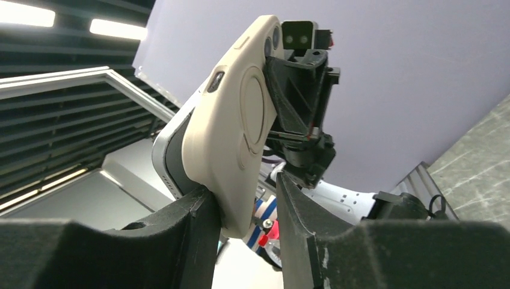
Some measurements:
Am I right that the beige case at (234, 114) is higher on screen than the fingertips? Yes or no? Yes.
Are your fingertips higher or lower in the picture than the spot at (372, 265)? Higher.
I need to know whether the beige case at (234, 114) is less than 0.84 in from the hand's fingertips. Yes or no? No.
